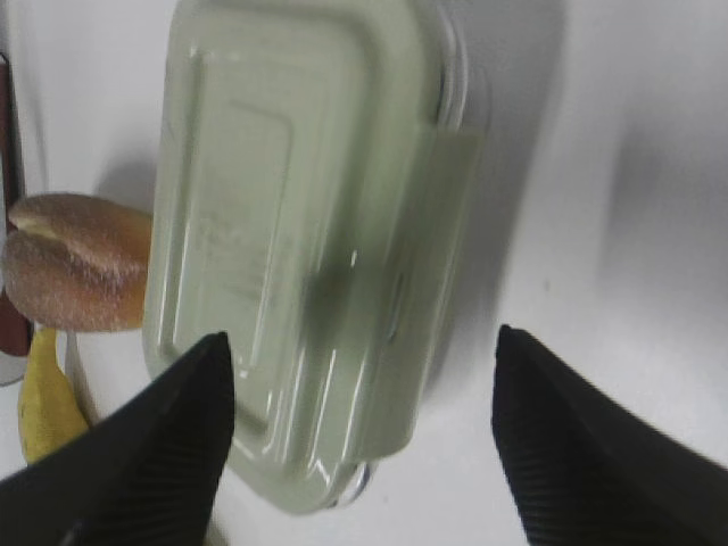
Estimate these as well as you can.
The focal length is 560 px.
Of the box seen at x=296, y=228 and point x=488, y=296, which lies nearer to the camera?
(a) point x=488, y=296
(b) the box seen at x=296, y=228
(b) the box seen at x=296, y=228

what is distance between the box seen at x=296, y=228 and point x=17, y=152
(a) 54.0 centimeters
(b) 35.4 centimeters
(b) 35.4 centimeters

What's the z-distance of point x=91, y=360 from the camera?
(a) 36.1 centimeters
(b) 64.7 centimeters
(a) 36.1 centimeters

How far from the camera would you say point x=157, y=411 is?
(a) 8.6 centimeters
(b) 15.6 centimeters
(a) 8.6 centimeters

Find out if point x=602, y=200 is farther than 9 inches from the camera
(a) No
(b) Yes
(a) No

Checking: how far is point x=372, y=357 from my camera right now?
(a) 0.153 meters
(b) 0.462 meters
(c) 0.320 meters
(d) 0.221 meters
(a) 0.153 meters

